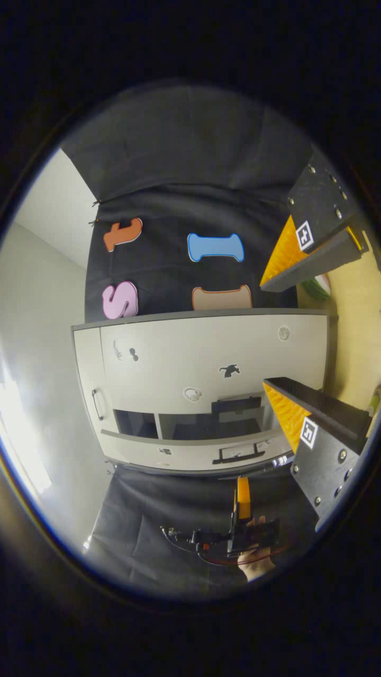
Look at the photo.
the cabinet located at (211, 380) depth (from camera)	40 centimetres.
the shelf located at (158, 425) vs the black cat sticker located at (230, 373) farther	The shelf.
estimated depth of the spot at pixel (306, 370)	38 centimetres.
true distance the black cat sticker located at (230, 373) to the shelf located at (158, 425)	31 centimetres.
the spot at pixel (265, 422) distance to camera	59 centimetres.
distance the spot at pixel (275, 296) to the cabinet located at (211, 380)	66 centimetres.
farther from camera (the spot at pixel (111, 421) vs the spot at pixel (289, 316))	The spot at pixel (111, 421).
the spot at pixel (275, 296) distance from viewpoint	78 centimetres.
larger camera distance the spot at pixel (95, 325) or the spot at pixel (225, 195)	The spot at pixel (225, 195).
